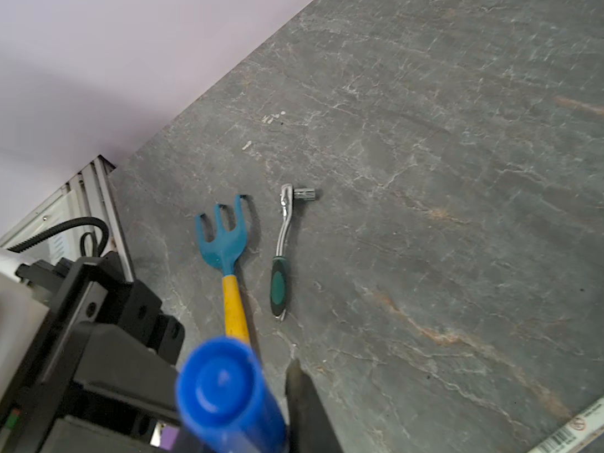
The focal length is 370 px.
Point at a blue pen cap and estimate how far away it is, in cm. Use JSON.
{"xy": [230, 411], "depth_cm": 5.6}
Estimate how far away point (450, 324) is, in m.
0.33
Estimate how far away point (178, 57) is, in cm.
64.3
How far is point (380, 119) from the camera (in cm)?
46.9
